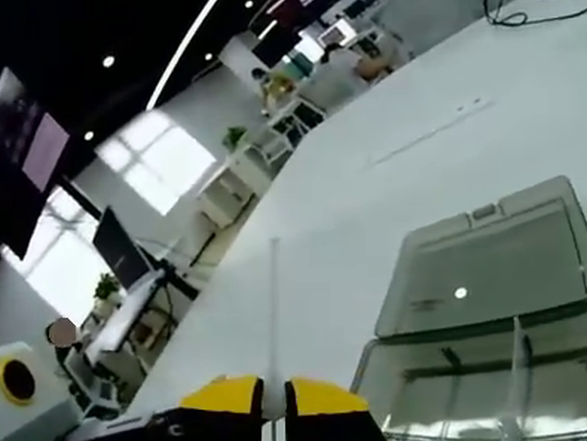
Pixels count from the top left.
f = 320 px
How far into the scene is point column 332, row 232, counting from the camera in millimetres?
481 mm.
Which one's further back, point column 361, row 180 or point column 130, row 374?
Point column 130, row 374 is farther.
Pick the farther one: point column 442, row 152 or point column 305, row 17.
Point column 305, row 17, it's more distant.
Please compare point column 540, row 250 and point column 486, row 48 and say which is nearer to the camera.
Point column 540, row 250, by the look of it.
If I drew a straight line from point column 130, row 374 to point column 442, row 152, how long would it be in millimetres?
About 2974 mm apart.
Between point column 361, row 180 and point column 305, row 17, what's the distance in millimetres?
approx 2469 mm
what's the real distance point column 540, row 250 to point column 332, row 232
Use millimetres.
Roughly 335 mm.
